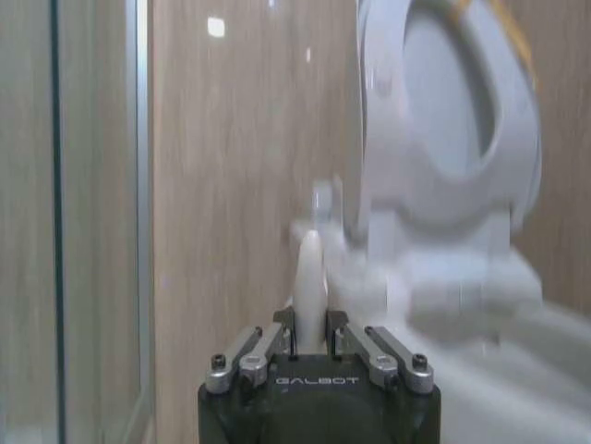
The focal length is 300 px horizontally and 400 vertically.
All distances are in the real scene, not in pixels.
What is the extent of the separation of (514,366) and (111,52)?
0.841 m

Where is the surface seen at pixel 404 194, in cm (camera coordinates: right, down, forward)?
(19.3, -4.0, 53.2)

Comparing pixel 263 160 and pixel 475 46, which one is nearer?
pixel 475 46

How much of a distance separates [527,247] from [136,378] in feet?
3.632

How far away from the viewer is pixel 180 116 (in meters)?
0.720

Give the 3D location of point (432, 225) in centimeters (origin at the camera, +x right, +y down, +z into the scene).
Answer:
(26.4, 0.1, 57.1)

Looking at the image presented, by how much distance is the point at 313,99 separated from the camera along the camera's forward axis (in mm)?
823

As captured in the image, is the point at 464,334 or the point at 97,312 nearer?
the point at 464,334

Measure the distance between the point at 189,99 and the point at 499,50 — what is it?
69.2cm

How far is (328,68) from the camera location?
2.751ft

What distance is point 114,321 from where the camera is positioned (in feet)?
1.986

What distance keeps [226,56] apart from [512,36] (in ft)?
2.124

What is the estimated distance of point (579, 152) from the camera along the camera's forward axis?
764 mm

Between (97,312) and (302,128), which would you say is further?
(302,128)

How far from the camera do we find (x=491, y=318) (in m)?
0.505

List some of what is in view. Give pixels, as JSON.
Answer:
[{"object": "brush", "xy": [308, 278]}]

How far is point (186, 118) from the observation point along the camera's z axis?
72.4 cm

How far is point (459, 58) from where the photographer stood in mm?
635
